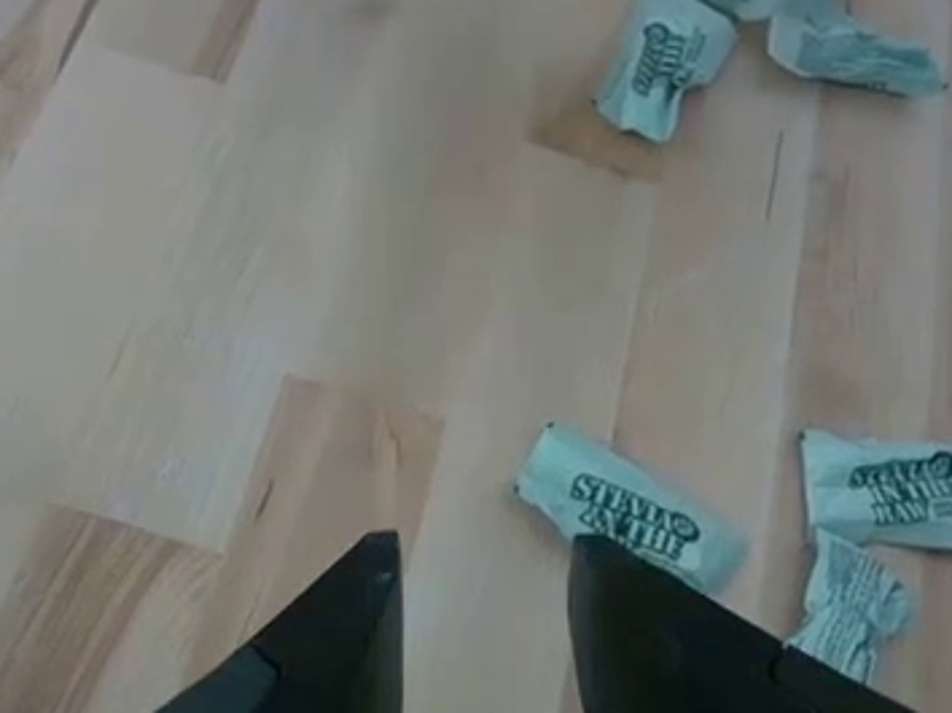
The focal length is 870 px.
Estimate how far the pale green packet near (681, 36) sits to the left or right of the gripper tips.
Answer: Close to 75 millimetres to the right.
Let me know the depth of the pale green packet near (681, 36).
Answer: The depth is 274 millimetres.
In order to align with the green-white packet near (584, 482), should the arm translate left or right?
Answer: Easy: right.
What's the forward offset of the green-white packet near (584, 482) from the fingertips along the tool axis?
Answer: Close to 105 millimetres.
What's the tool-frame vertical offset between the gripper's line and the pale green packet near (681, 36)?
Answer: The pale green packet near (681, 36) is 76 millimetres up.
